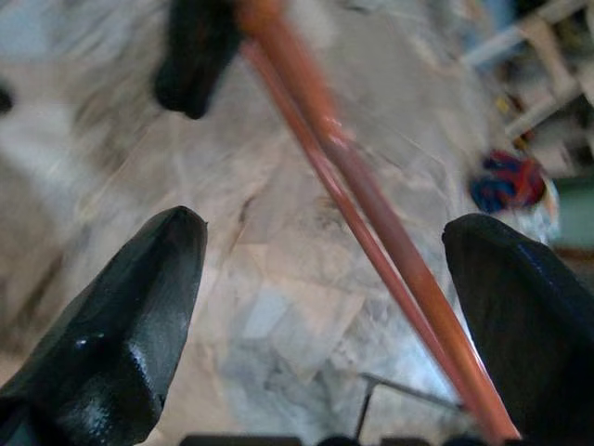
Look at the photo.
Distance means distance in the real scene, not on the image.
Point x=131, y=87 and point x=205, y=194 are 11.4 inches apart.
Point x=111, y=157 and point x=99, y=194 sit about 3.4 inches from each other.
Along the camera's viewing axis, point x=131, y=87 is 33.1 inches out.
